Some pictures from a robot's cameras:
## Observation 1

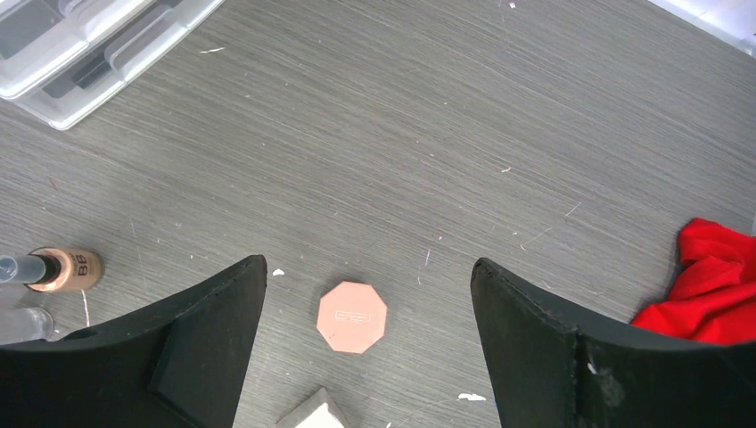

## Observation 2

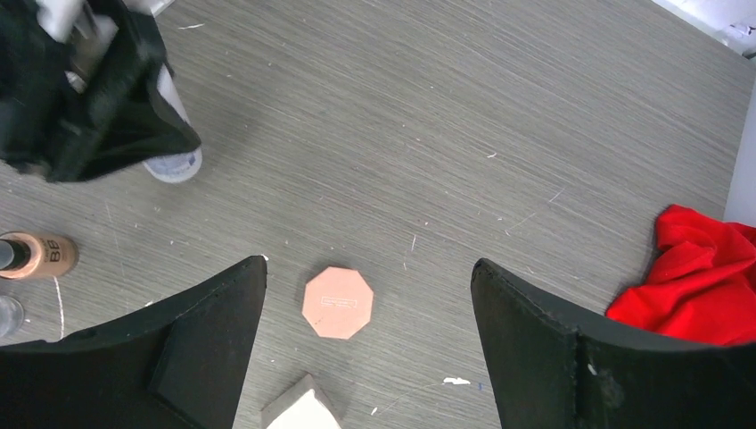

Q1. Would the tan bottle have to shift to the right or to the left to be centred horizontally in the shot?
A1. Right

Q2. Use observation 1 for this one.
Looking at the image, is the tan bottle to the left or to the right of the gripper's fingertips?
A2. Left

